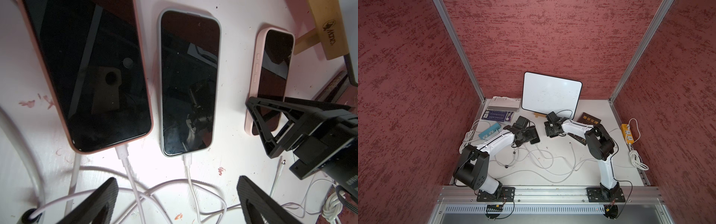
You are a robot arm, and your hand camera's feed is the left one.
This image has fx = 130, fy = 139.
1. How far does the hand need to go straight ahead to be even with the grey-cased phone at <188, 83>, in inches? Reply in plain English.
Looking down the gripper's axis, the fingertips are behind the grey-cased phone at <188, 83> by 3.3 inches.
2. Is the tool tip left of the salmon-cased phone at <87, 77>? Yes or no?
no
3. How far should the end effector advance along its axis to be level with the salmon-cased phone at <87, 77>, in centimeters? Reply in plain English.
Depth-wise, along the approach, the salmon-cased phone at <87, 77> lies in front of the fingers by 4.1 centimeters.
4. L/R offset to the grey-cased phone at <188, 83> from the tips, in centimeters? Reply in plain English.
Laterally, the grey-cased phone at <188, 83> lies away from the gripper tips by 1.3 centimeters right.
